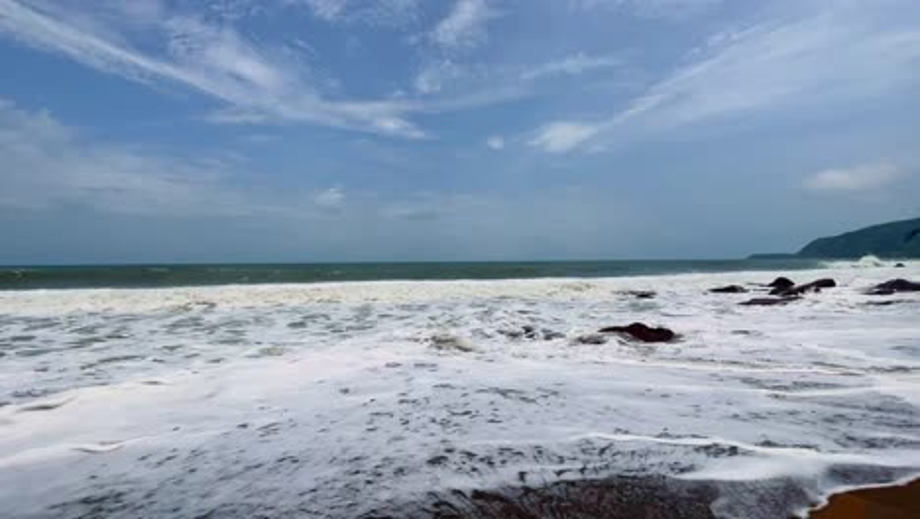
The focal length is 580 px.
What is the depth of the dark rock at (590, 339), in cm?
631.8
